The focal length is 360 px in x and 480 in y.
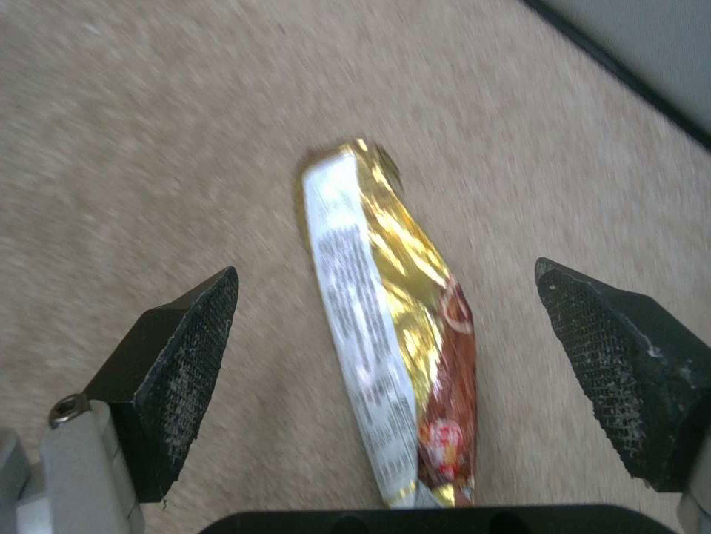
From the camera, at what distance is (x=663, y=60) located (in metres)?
0.396

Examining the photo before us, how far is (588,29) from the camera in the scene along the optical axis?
41.3 centimetres

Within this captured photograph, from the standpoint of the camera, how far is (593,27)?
41.0 cm

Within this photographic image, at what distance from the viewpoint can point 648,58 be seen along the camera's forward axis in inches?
15.69

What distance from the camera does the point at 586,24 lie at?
0.411 meters

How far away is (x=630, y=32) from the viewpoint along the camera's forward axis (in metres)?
0.395

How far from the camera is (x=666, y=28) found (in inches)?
15.08

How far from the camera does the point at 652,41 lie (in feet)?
1.282
